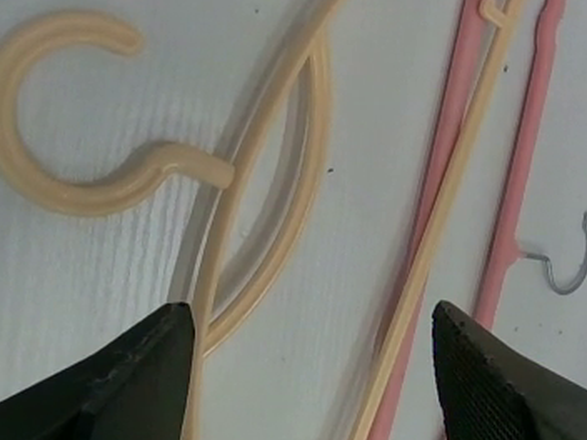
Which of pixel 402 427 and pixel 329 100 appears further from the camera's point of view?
pixel 402 427

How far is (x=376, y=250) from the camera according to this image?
299 mm

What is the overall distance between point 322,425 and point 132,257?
12.7 cm

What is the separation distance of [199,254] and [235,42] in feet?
0.26

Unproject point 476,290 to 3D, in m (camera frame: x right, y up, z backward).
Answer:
(0.097, -0.038, -0.343)

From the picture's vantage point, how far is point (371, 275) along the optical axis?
0.30 metres

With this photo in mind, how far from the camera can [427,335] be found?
32.9cm

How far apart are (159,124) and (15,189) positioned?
0.05 meters

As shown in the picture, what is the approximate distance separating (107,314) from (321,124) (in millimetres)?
110

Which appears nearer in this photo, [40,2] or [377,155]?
[40,2]

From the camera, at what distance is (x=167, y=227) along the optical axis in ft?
0.79

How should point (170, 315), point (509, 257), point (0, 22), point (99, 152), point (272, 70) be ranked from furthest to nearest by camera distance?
1. point (509, 257)
2. point (272, 70)
3. point (99, 152)
4. point (0, 22)
5. point (170, 315)

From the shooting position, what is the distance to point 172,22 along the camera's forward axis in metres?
0.23

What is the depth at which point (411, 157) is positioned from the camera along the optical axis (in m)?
0.30

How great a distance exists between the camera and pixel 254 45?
0.810ft

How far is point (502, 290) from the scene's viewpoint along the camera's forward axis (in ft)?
1.17

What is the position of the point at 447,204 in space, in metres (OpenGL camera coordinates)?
(0.074, 0.007, -0.311)

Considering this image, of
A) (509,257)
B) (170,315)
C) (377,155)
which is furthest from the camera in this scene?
(509,257)

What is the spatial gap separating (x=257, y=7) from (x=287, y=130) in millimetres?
48

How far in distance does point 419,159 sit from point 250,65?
98mm

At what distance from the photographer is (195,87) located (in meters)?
0.24

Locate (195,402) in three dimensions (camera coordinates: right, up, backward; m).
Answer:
(-0.038, -0.071, -0.253)

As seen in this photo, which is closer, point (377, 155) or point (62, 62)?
point (62, 62)
